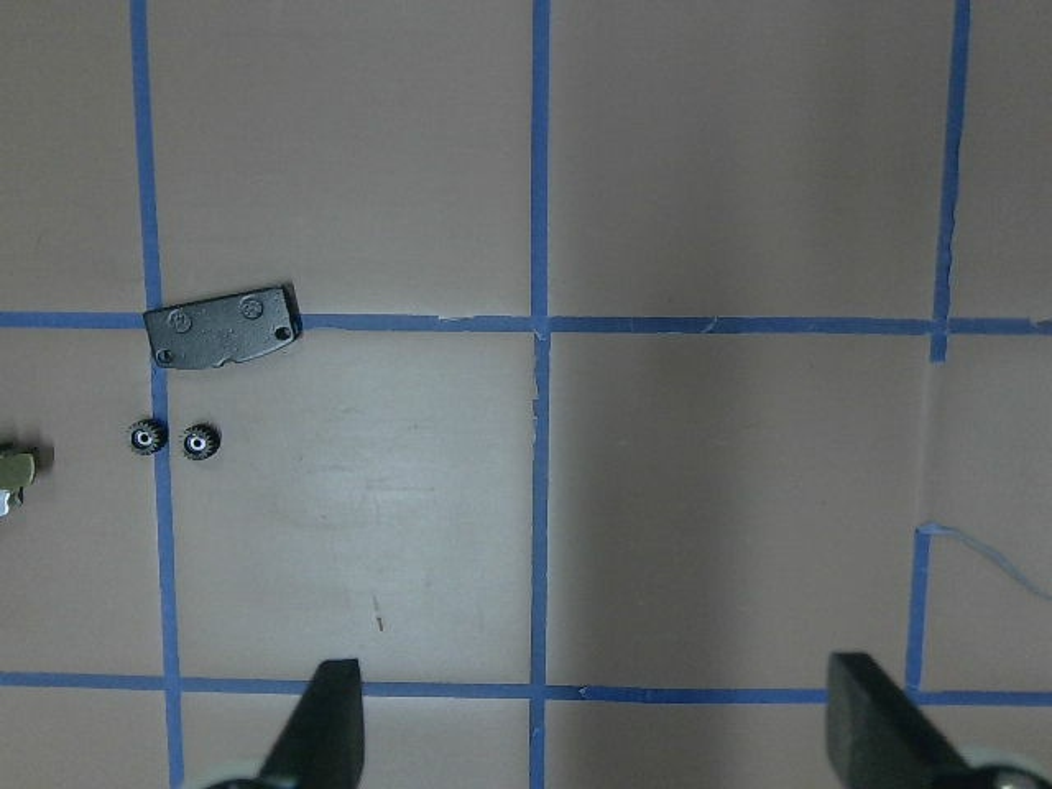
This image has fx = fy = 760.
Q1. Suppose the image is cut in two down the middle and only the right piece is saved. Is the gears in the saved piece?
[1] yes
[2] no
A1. [2] no

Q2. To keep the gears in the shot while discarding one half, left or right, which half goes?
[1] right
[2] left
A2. [1] right

